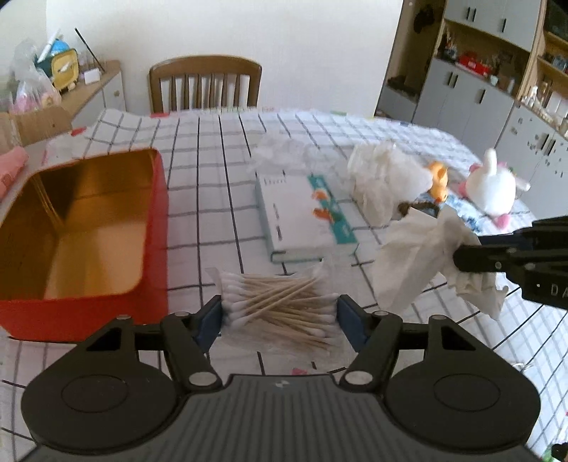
**Question:** Measured from the camera, what are the coordinates of the white tissue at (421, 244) along x right, y up, z backward? Please use cm.
**Answer:** (10.3, -0.5, -17.8)

